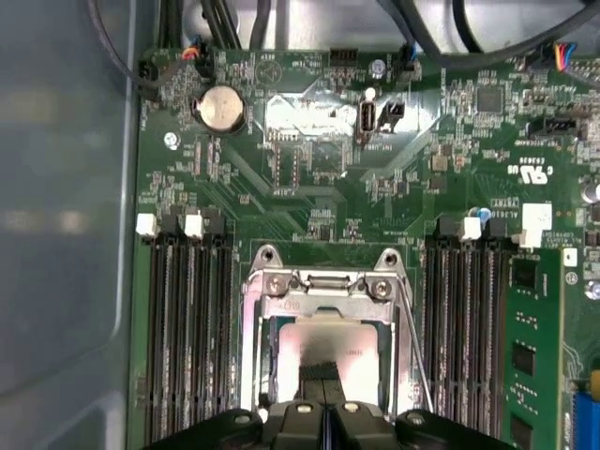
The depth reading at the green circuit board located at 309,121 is 17.2 centimetres.
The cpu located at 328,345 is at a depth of 16.1 centimetres.
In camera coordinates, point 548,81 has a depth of 16.9 centimetres.
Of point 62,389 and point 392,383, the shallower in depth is point 62,389.
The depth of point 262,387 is 16.0 centimetres.
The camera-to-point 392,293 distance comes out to 16.3 centimetres.
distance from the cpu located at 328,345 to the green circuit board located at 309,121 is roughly 10.1 centimetres
